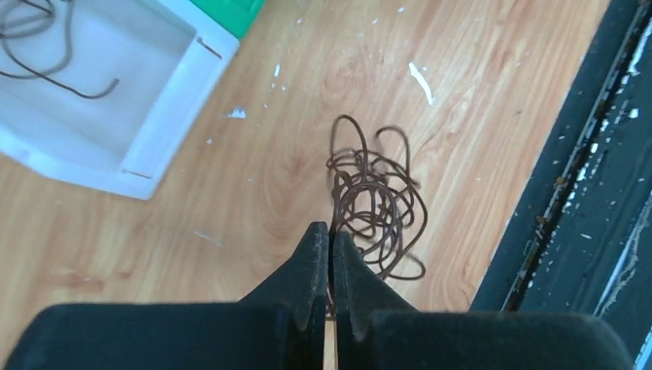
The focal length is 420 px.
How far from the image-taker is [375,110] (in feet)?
1.022

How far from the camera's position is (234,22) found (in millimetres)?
259

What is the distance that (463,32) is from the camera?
310 mm

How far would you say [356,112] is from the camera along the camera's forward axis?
1.019ft

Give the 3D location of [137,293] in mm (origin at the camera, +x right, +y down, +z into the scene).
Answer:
(-140, 80, 312)

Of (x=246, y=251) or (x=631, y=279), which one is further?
(x=631, y=279)

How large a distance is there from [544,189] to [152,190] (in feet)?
0.977

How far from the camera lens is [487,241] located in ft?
1.085

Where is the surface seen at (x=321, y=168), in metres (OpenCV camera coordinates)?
(-0.004, -0.012, 0.313)

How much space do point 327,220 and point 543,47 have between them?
0.695 feet

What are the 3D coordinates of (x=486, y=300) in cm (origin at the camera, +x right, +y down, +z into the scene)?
(13.2, 9.4, 34.1)

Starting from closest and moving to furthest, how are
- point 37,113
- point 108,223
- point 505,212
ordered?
point 37,113 < point 108,223 < point 505,212

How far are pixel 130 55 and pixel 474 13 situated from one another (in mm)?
250

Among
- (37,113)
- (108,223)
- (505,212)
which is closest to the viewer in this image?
(37,113)

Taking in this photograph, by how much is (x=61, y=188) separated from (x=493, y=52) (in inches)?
13.04

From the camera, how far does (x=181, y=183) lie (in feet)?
1.004

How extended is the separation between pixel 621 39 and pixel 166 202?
0.372m

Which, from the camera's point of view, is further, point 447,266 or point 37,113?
point 447,266

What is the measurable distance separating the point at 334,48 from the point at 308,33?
21 mm

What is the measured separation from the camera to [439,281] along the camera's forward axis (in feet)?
1.087

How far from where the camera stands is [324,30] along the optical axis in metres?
0.302

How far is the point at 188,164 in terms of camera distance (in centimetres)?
30.5
